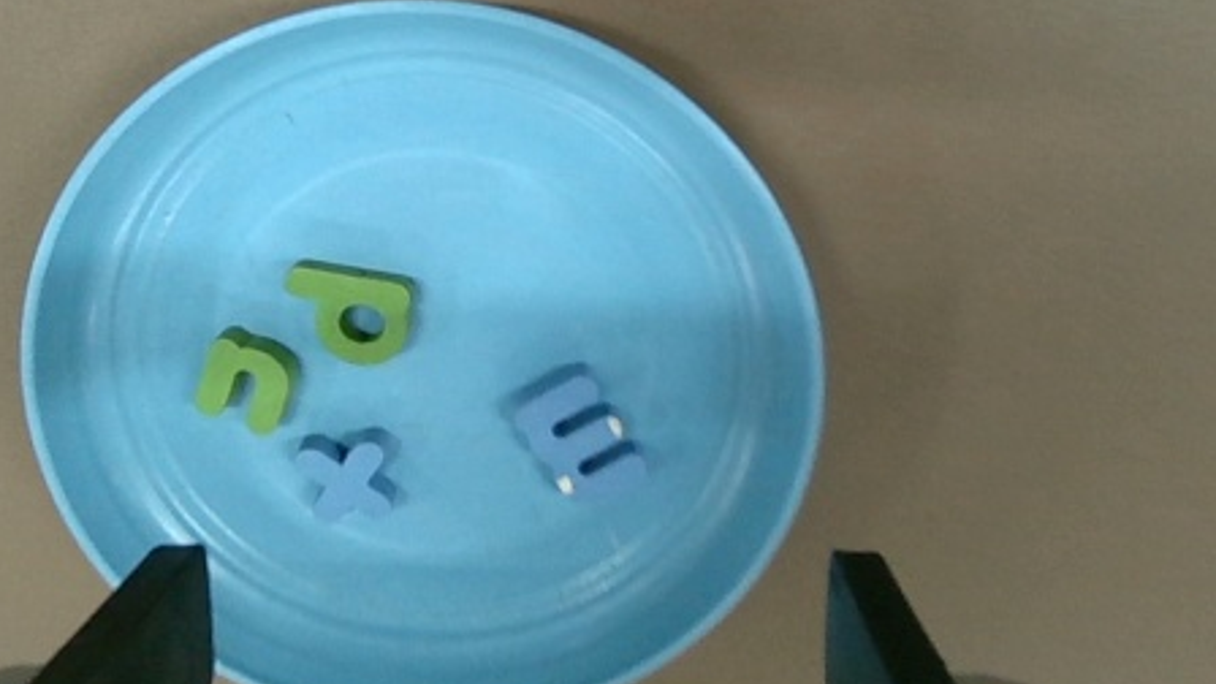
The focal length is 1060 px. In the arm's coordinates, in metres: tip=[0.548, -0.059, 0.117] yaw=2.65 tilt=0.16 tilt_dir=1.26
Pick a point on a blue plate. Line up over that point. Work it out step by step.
Blue plate: at (525, 134)
Going straight down, the gripper lands at: (531, 332)
Offset right in the image ≈ 0.001 m
Offset up in the image ≈ 0.054 m
Image right, in the arm's axes = (cos(yaw), sin(yaw)) = (cos(2.65), sin(2.65)) = (-0.882, 0.472)
Image up, in the arm's axes = (-sin(yaw), cos(yaw)) = (-0.472, -0.882)
Move = offset right × image right + offset up × image up = 0.001 × (-0.882, 0.472) + 0.054 × (-0.472, -0.882) = (-0.026, -0.047) m
New position = tip + move = (0.548, -0.059) + (-0.026, -0.047) = (0.522, -0.106) m
Distance to move = √((-0.026)² + (-0.047)²) = 0.054 m
Lined up already (within 0.02 m)? 0.054 ≥ 0.02, so no
